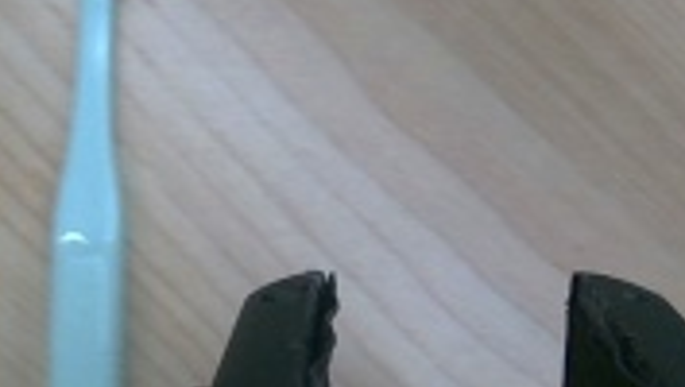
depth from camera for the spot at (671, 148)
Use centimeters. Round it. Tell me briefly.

The range from the camera to the spot at (671, 148) is 17 centimeters.

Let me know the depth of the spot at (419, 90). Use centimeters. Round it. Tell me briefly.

Seen from the camera, the spot at (419, 90) lies at a depth of 17 centimeters.

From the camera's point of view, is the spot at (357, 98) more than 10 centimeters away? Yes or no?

yes

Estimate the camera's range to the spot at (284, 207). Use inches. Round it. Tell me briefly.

The spot at (284, 207) lies at roughly 6 inches from the camera.

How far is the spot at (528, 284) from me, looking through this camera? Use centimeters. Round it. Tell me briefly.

The camera sees the spot at (528, 284) at a depth of 16 centimeters.

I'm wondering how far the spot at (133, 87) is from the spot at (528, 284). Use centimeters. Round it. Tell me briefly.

Taking depth into account, the spot at (528, 284) and the spot at (133, 87) are 8 centimeters apart.

